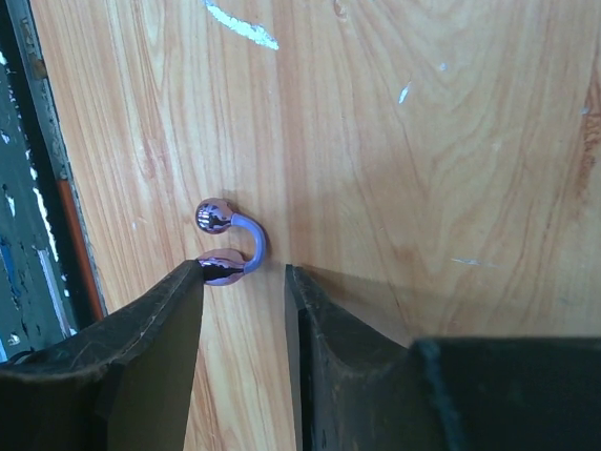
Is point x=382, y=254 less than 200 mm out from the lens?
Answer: Yes.
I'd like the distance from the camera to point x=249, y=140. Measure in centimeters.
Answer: 14.4 cm.
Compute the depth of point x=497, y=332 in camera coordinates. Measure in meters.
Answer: 0.123 m.
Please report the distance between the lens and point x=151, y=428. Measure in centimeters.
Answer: 8.2 cm.
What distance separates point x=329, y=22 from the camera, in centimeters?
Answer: 11.9 cm.
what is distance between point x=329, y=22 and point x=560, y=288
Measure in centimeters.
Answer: 8.7 cm.
